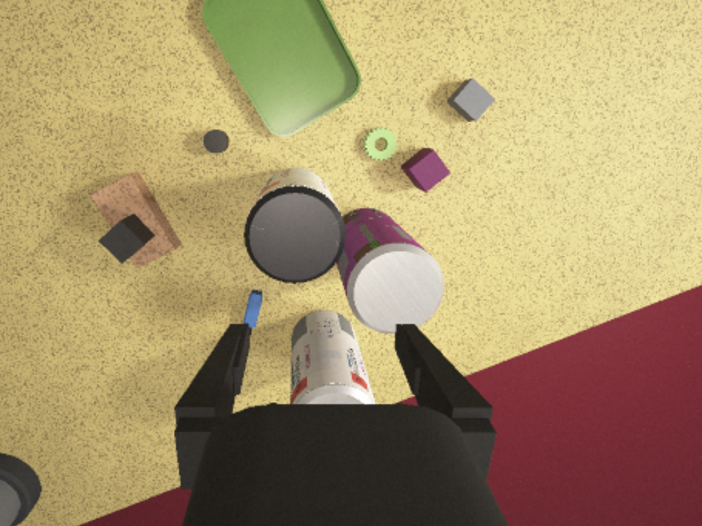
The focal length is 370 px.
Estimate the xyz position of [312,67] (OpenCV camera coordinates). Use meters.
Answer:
(-0.034, -0.172, 0.305)

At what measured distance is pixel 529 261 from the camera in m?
0.405

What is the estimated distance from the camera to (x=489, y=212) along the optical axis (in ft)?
1.246

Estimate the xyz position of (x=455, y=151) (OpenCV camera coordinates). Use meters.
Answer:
(0.095, -0.106, 0.354)

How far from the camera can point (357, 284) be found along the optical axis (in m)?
0.252

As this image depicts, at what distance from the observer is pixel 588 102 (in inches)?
14.01

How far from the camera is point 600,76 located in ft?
1.146

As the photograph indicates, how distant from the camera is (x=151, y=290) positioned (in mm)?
357

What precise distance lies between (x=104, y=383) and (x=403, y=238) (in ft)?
1.168

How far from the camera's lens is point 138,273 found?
1.144 ft

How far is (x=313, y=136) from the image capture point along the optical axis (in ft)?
1.078
